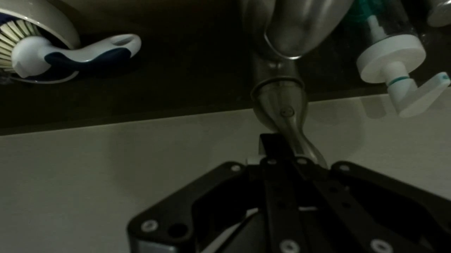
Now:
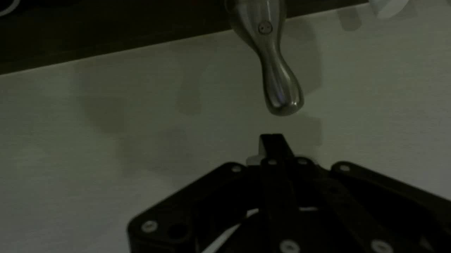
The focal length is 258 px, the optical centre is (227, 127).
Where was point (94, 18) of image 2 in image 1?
[137, 89]
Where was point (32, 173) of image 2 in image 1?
[54, 226]
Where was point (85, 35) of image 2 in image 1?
[126, 102]
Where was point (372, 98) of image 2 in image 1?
hidden
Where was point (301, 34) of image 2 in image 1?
[324, 118]
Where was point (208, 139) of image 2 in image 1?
hidden
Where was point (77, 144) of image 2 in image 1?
[100, 202]
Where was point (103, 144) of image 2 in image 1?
[123, 206]
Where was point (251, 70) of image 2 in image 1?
hidden
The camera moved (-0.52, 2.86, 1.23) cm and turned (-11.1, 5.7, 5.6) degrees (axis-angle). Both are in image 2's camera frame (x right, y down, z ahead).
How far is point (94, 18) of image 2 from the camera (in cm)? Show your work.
Same point in image 1: (137, 89)
Lens distortion: small
With the camera's turn undone = (137, 89) rotated by (11.1, -5.7, -5.6) degrees = (96, 44)
Shift in y = 44 − 18 = 26 px
Pixels from centre = 44 − 127 = -83 px
Depth = (focal length × move down − pixels from centre × move ahead) ÷ shift = (258 × 2.86 − (-83) × 1.23) ÷ 26 = (737.88 − (-102.09)) ÷ 26 = 839.97 ÷ 26 = 32.3 cm
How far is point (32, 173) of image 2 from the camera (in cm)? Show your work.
Same point in image 1: (54, 226)
Lens distortion: small
With the camera's turn undone = (54, 226) rotated by (11.1, -5.7, -5.6) degrees = (35, 194)
Shift in y = 194 − 173 = 21 px
Pixels from centre = 194 − 127 = 67 px
Depth = (focal length × move down − pixels from centre × move ahead) ÷ shift = (258 × 2.86 − 67 × 1.23) ÷ 21 = (737.88 − 82.41) ÷ 21 = 655.47 ÷ 21 = 31.2 cm
